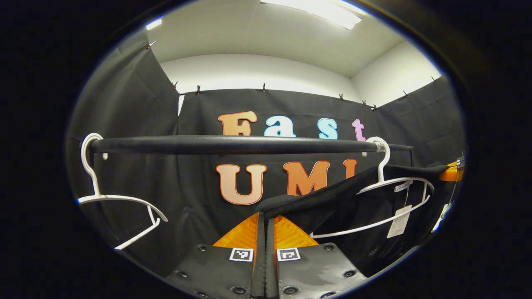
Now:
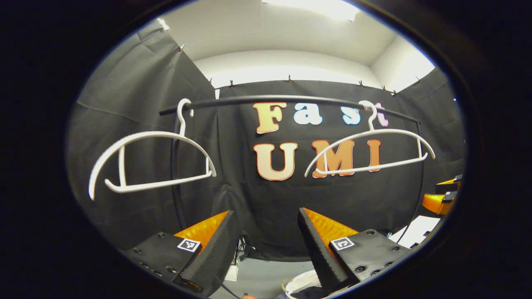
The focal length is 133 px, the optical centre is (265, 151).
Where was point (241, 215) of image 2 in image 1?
[208, 236]
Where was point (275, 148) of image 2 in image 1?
[241, 170]
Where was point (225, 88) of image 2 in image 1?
[191, 94]
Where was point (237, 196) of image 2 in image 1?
[201, 219]
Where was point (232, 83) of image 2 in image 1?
[199, 89]
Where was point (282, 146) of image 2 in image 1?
[248, 168]
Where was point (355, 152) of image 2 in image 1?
[330, 174]
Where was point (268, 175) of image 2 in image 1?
[233, 198]
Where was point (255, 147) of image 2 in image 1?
[218, 168]
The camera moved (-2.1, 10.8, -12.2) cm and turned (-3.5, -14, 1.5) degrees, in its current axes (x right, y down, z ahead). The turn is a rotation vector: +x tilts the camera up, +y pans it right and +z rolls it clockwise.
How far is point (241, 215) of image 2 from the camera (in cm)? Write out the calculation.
In image 1: (208, 236)
Lens distortion: too large to triangulate
Depth by eye: about 96.3 cm
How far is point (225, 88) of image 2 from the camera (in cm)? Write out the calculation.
In image 1: (191, 94)
Lens distortion: too large to triangulate
Depth by eye: about 116.4 cm
